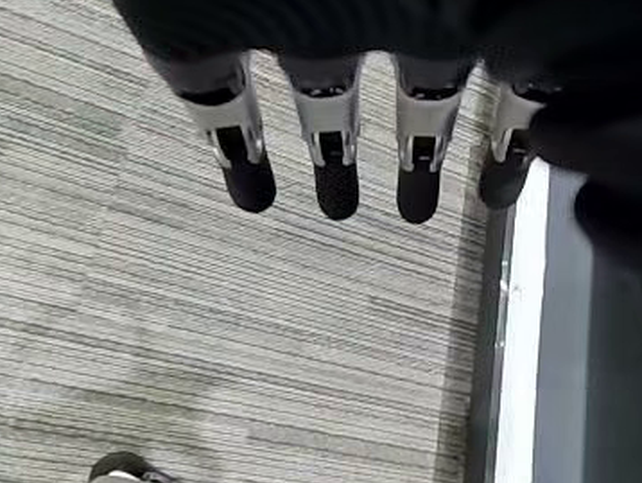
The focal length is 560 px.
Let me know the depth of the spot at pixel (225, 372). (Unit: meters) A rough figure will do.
Its depth is about 0.64 m.
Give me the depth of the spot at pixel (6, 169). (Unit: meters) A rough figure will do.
The camera is 0.67 m from the spot at pixel (6, 169).
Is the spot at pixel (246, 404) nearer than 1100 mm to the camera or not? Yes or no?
Yes
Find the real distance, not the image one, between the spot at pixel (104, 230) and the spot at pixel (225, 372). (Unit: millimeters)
It's about 200 mm.
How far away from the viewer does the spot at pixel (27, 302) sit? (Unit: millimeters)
623 mm, roughly.
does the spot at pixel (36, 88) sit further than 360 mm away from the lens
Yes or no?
Yes
